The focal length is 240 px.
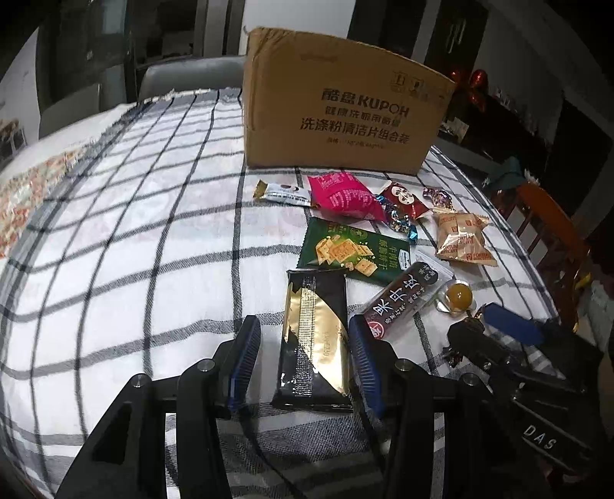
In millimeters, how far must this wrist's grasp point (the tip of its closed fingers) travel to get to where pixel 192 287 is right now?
76

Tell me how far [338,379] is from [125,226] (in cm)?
20.4

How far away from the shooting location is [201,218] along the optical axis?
0.592ft

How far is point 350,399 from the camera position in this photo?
10.0cm

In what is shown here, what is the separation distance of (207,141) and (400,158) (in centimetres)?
25.6

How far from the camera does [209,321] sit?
0.13 m

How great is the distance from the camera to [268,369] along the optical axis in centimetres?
11.9

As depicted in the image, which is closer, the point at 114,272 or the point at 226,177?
the point at 114,272

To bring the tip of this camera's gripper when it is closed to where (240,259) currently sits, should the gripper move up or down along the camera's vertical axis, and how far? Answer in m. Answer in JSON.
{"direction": "up", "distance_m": 0.036}

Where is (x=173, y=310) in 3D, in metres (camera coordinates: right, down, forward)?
(-0.082, 0.031, 0.129)

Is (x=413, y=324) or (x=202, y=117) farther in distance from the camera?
(x=202, y=117)

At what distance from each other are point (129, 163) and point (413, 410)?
356 millimetres

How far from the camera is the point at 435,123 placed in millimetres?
220

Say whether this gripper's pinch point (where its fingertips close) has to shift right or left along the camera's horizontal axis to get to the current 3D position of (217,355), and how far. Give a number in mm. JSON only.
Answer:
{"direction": "left", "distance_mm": 34}

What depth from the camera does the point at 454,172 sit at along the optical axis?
0.35 m

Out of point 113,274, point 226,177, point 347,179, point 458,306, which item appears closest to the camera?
point 113,274

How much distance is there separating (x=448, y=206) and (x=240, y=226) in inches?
9.31

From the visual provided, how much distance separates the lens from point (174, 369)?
0.353 feet

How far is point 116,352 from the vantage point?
4.05 inches

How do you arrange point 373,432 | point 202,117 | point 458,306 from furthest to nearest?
point 202,117
point 458,306
point 373,432

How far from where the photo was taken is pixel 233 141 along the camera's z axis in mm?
277

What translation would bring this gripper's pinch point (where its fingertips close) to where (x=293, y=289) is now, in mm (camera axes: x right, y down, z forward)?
(-6, -18, 9)

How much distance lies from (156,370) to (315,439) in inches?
3.75

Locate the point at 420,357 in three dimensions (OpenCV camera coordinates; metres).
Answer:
(0.077, 0.064, 0.134)

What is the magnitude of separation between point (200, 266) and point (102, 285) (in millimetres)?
83

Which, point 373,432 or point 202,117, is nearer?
point 373,432

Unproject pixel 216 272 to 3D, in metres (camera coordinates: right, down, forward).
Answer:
(-0.059, 0.008, 0.152)
